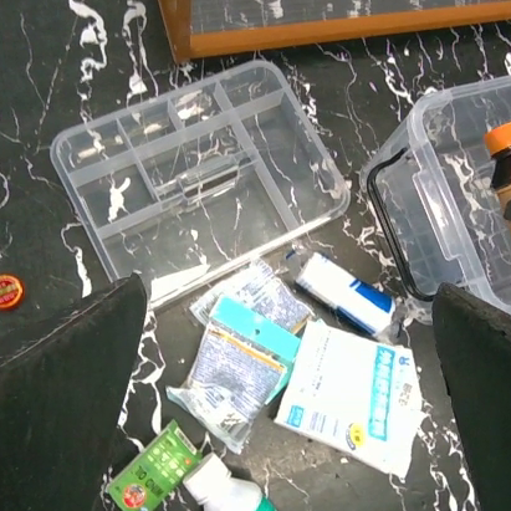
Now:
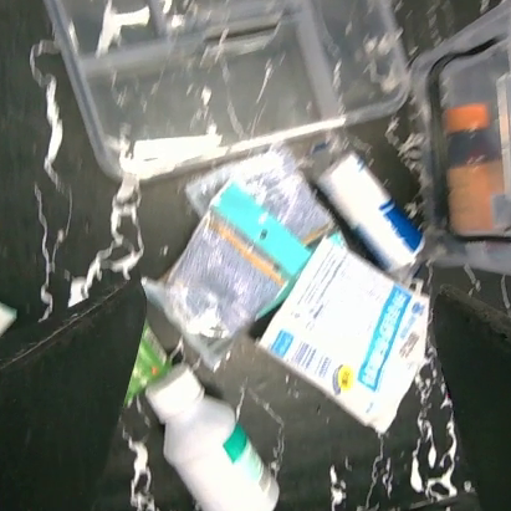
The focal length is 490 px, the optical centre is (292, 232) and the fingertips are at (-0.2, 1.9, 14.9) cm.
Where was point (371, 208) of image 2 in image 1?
[342, 288]
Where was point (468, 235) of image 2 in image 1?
[431, 295]
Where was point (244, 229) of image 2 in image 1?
[241, 330]
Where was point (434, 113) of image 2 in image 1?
[378, 209]
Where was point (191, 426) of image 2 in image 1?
[223, 503]
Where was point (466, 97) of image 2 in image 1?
[400, 190]
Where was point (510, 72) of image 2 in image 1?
[419, 171]
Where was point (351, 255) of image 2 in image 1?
[334, 330]
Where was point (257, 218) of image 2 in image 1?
[250, 319]
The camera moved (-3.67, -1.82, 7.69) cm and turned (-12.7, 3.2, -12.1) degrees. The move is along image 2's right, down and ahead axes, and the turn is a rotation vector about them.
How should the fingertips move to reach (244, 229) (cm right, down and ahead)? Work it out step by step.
In image 1: (241, 330)
Lens distortion: small
Corrected for the turn = (241, 330) rotated by (12.7, -3.2, 12.1) degrees = (206, 206)
Disparity in x = 206 - 244 = -38 px
Pixels from centre = 206 - 292 = -86 px
Depth = (focal length * move right - pixels from centre * move ahead) / disparity = (490 * (-3.67) - (-86) * 7.69) / (-38) = (-1798.3 - (-661.34)) / (-38) = -1136.96 / (-38) = 29.9 cm
Right of the camera = (x - centre x) * depth / focal length = (244 - 292) * 29.9 / 490 = -2.9 cm
Down from the camera = (y - centre y) * depth / focal length = (229 - 232) * 29.9 / 490 = -0.2 cm
Offset = (right, down, depth) - fingertips = (-2.9, -0.2, 29.9) - (-0.2, 1.9, 14.9) = (-2.7, -2.1, 15.0) cm
Between the fingers? no
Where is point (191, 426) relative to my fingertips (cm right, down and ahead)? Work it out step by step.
In image 1: (223, 503)
Lens distortion: small
Corrected for the turn = (223, 503) rotated by (12.7, -3.2, 12.1) degrees = (162, 357)
Disparity in y = 357 - 426 = -69 px
Pixels from centre = 357 - 232 = 125 px
Depth = (focal length * move down - pixels from centre * move ahead) / disparity = (490 * (-1.82) - 125 * 7.69) / (-69) = (-891.8 - 961.25) / (-69) = -1853.05 / (-69) = 26.9 cm
Right of the camera = (x - centre x) * depth / focal length = (191 - 292) * 26.9 / 490 = -5.5 cm
Down from the camera = (y - centre y) * depth / focal length = (426 - 232) * 26.9 / 490 = 10.7 cm
Offset = (right, down, depth) - fingertips = (-5.5, 10.7, 26.9) - (-0.2, 1.9, 14.9) = (-5.3, 8.8, 12.0) cm
Between the fingers? no
